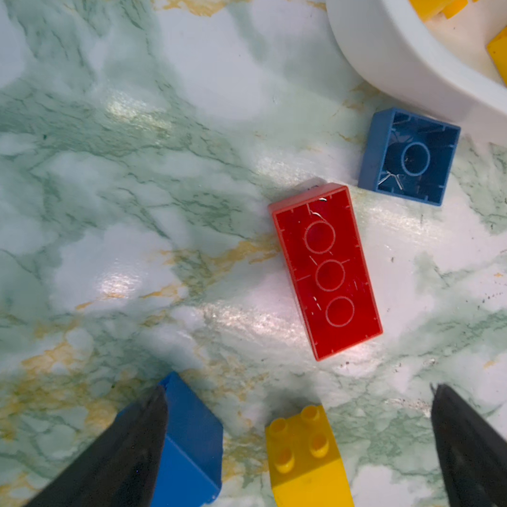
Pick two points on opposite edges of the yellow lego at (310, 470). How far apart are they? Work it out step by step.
Physical size ≈ 3.2 cm
Endpoints: (270, 481), (343, 462)
Size in the image = √((343 - 270)² + (481 - 462)²) = 75 px
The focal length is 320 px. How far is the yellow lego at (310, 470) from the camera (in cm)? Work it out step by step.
Distance from the camera = focal length × physical size / size in the image = 320 × 3.2 / 75 = 13.7 cm
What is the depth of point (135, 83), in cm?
12.6
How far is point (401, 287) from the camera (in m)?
0.167
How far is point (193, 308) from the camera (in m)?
0.146
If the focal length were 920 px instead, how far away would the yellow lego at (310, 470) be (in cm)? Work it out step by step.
Distance from the camera = focal length × physical size / size in the image = 920 × 3.2 / 75 = 39.3 cm
